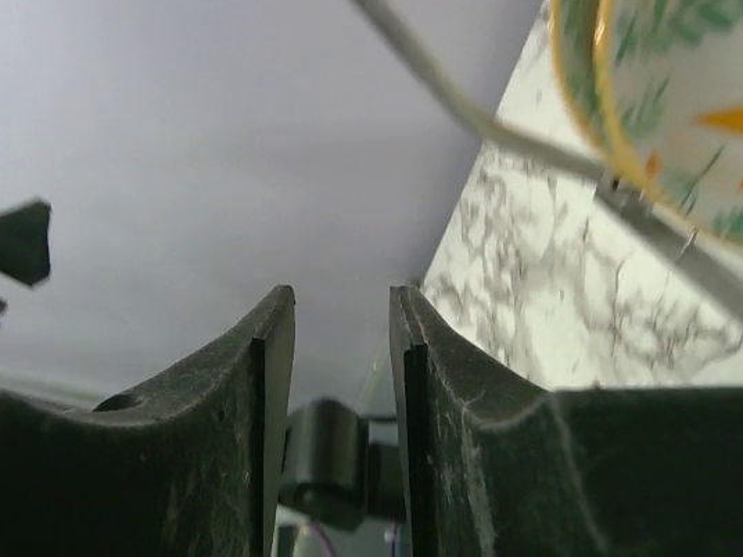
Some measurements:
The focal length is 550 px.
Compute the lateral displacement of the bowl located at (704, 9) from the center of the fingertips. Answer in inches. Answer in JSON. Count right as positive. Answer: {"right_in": 4.3}
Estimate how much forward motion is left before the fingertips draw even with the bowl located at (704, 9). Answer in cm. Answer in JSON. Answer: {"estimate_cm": 7.2}
